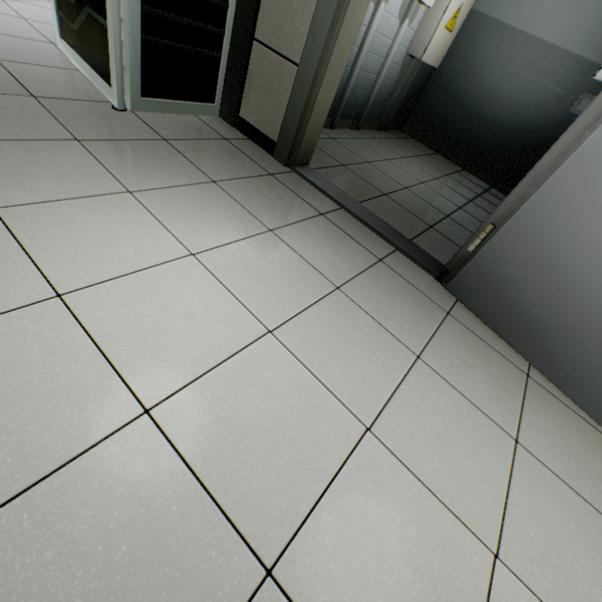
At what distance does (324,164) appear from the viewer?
8.81ft

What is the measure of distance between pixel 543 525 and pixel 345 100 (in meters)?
3.86

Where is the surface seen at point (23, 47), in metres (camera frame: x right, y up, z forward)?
(-1.96, 1.79, 2.13)

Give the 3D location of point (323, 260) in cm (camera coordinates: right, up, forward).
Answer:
(12, 22, 165)

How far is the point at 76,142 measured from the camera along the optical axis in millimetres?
1583

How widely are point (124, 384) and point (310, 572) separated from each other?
690mm

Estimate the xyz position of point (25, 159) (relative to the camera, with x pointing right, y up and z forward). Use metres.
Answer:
(-1.24, 0.64, 1.36)

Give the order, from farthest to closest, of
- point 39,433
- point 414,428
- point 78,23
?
point 78,23
point 414,428
point 39,433

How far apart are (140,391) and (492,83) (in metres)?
5.65

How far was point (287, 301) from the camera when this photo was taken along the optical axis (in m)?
1.33

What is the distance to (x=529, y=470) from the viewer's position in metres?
1.17

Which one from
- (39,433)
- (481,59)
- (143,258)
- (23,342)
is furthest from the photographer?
(481,59)

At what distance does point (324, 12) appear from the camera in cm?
175

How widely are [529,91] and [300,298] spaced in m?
4.90

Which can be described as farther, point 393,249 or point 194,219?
point 393,249

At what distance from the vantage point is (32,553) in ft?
1.96

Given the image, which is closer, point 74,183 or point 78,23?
point 74,183

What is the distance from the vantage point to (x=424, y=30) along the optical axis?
11.5 feet

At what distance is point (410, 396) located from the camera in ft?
3.99

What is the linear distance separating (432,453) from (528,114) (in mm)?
5062

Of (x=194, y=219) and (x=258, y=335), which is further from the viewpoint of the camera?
(x=194, y=219)

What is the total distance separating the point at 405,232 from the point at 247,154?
1.33 metres

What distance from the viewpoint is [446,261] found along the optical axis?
2215 millimetres
